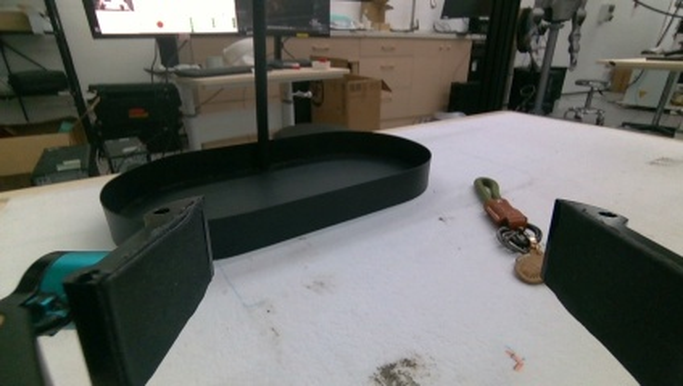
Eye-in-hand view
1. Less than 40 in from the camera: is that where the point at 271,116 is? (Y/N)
N.
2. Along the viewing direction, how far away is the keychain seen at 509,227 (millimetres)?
About 256 mm.
